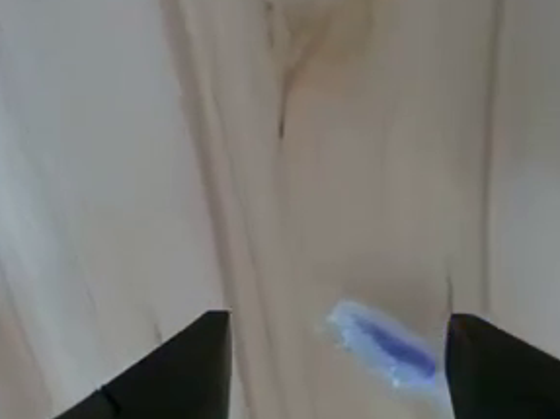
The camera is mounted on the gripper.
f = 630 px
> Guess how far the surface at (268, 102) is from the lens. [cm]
Maybe 15.6 centimetres.
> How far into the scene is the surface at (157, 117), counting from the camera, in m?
About 0.167 metres.
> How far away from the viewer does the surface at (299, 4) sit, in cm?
Roughly 14.6 centimetres from the viewpoint.
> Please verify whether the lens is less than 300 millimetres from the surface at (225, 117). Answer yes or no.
yes
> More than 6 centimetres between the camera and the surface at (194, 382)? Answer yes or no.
yes
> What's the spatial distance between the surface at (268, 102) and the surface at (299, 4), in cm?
The distance is about 2.4 centimetres.
